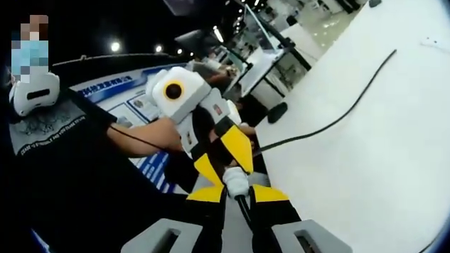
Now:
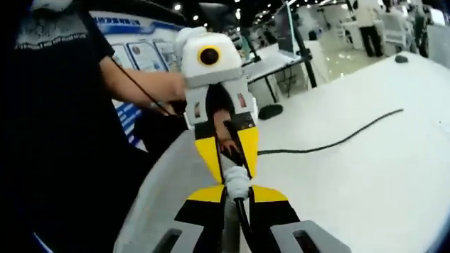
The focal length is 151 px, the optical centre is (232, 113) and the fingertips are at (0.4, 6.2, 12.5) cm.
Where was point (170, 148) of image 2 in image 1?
[196, 183]
